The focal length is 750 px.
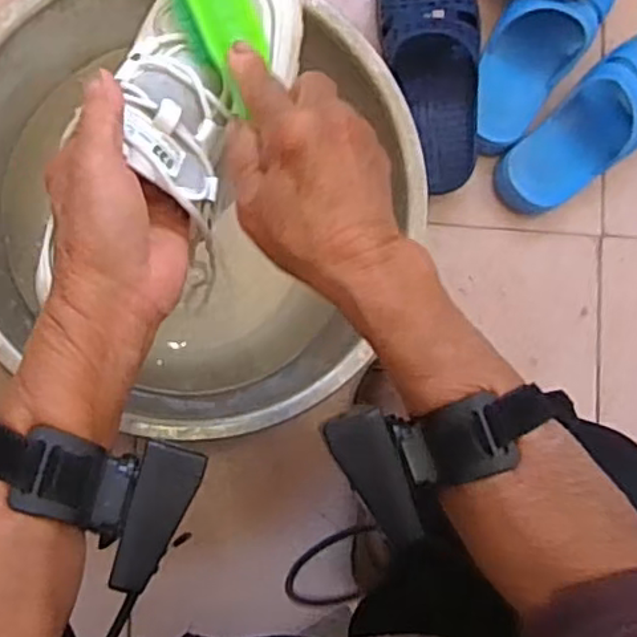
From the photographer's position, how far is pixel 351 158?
1.167 feet

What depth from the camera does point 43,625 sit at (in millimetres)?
289

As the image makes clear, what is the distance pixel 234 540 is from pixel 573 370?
409mm

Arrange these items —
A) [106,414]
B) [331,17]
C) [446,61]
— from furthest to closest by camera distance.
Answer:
[446,61], [331,17], [106,414]

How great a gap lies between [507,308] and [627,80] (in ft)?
0.840

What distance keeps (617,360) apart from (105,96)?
0.677 meters

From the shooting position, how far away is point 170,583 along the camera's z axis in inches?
27.78

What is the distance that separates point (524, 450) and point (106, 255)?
0.657ft

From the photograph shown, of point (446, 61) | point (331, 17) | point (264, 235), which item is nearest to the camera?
point (264, 235)

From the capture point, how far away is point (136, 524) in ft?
1.075

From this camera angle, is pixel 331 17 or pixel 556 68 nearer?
pixel 331 17

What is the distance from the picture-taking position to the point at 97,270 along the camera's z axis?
320mm

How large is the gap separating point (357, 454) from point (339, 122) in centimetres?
15.4

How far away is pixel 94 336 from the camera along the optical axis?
12.58 inches

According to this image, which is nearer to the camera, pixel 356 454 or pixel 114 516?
pixel 114 516

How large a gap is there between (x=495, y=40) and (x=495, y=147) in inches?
4.46

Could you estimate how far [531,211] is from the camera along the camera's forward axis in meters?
0.832

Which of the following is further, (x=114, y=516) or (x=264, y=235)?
(x=264, y=235)

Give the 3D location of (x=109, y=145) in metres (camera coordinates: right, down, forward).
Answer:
(-0.091, -0.074, 0.332)

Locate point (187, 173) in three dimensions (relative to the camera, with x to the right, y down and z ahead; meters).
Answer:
(-0.065, -0.071, 0.378)

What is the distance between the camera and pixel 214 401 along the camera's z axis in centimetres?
66.3

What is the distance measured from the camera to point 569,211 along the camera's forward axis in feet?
2.812

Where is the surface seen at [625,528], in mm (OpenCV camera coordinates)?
(131, 90, 322)
